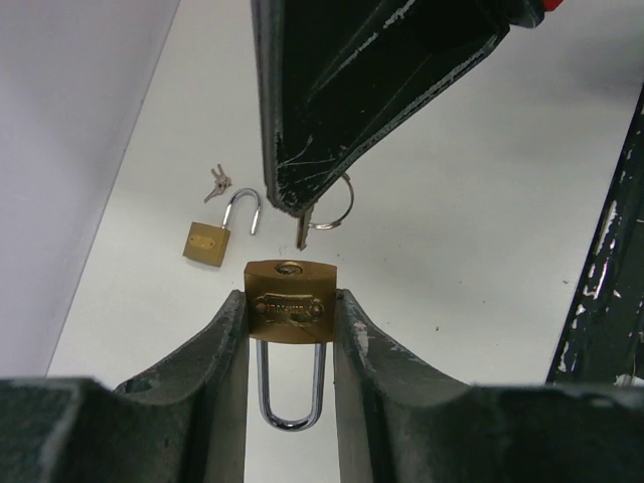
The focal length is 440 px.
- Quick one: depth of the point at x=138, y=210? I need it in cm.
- Roughly 69.4 cm from the viewpoint.
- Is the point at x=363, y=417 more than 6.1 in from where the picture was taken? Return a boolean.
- false
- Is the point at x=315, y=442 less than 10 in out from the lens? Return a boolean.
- false
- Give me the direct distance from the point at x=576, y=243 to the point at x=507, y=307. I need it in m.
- I get 0.079 m.
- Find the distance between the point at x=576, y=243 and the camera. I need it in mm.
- 382 mm or so.
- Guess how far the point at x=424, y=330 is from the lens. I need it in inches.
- 16.9 in.
